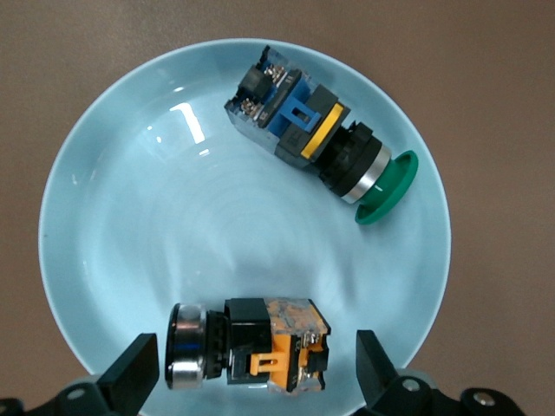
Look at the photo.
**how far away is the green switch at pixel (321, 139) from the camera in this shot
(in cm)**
About 12.8cm.

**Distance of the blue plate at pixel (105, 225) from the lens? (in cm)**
The camera is 16.6cm from the blue plate at pixel (105, 225).

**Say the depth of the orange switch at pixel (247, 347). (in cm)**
It's 13.7cm away.

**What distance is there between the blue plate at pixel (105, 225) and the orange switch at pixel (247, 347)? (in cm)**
Close to 9.3cm.

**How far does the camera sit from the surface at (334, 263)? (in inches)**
Somewhere near 6.7in.

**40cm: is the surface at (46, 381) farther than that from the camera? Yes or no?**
no

